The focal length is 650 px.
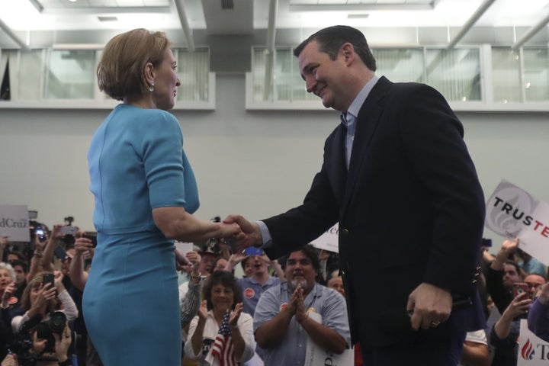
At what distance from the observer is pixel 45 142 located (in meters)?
13.1

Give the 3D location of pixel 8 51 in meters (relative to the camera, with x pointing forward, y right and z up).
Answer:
(13.33, -5.45, 2.70)

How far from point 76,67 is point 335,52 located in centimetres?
1184

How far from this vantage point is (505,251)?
5.37 m

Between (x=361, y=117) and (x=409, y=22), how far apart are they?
11.8 m

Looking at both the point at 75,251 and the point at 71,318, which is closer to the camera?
the point at 75,251

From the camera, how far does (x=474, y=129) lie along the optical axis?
1302cm

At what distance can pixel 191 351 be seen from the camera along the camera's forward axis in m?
4.53

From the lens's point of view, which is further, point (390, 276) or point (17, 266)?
point (17, 266)

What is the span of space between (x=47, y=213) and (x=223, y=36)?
4971 mm

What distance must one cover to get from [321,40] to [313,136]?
1071 centimetres

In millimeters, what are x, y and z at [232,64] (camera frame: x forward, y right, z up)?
(13094, -853, 2391)

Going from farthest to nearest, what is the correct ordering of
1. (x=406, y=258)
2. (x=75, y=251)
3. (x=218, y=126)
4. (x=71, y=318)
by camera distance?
(x=218, y=126), (x=71, y=318), (x=75, y=251), (x=406, y=258)

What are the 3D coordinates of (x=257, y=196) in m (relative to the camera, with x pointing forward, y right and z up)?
(12.86, -0.34, -0.26)

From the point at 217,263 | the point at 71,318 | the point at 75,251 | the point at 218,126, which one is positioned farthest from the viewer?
the point at 218,126

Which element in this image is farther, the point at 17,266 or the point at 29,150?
the point at 29,150

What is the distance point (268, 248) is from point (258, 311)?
2.03 m

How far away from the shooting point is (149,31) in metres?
2.03

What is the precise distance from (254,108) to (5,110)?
5.03 meters

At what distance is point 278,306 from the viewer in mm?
4613

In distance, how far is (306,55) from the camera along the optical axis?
2385 millimetres

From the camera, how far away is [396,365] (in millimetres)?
1872

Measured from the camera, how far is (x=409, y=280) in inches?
75.0
